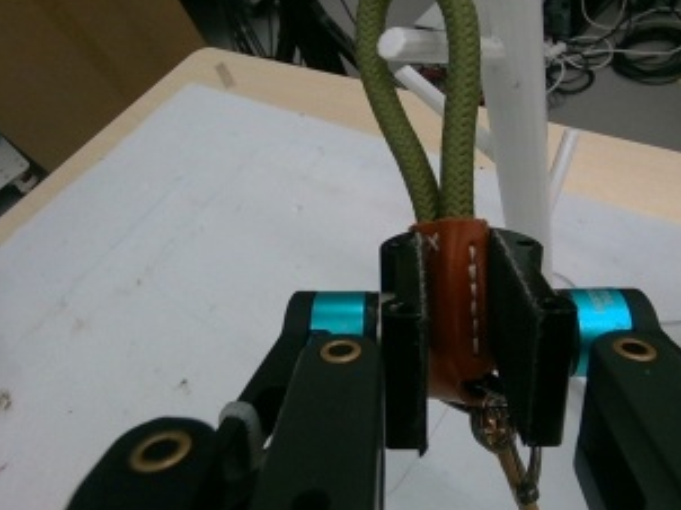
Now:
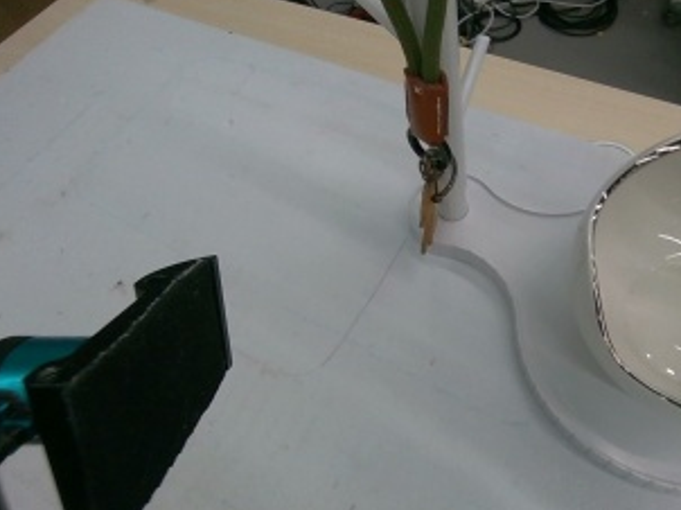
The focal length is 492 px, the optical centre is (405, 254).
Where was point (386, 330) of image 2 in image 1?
[462, 454]
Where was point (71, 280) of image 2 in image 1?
[138, 376]
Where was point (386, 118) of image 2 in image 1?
hidden
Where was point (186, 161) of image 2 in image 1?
[254, 249]
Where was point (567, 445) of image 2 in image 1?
out of view
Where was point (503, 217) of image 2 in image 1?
hidden
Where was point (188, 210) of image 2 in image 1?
[254, 303]
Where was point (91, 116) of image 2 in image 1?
[169, 202]
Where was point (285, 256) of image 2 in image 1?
hidden
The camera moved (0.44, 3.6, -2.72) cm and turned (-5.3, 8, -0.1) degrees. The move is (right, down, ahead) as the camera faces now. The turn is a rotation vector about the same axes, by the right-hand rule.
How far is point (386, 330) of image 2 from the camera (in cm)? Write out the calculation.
In image 1: (462, 454)
Lens distortion: small
Without the rotation = (462, 454) rotated by (5.3, -8, 0.1) degrees = (392, 402)
Shift in y = 402 - 330 = 72 px
Pixels from centre = 402 - 254 = 148 px
Depth = (focal length * move down - pixels from centre * move ahead) / shift = (492 * 3.6 - 148 * (-2.72)) / 72 = (1771.2 - (-402.56)) / 72 = 2173.76 / 72 = 30.2 cm
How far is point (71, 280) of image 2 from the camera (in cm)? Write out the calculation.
In image 1: (138, 376)
Lens distortion: small
Without the rotation = (138, 376) rotated by (5.3, -8, 0.1) degrees = (47, 337)
Shift in y = 337 - 280 = 57 px
Pixels from centre = 337 - 254 = 83 px
Depth = (focal length * move down - pixels from centre * move ahead) / shift = (492 * 3.6 - 83 * (-2.72)) / 57 = (1771.2 - (-225.76)) / 57 = 1996.96 / 57 = 35.0 cm
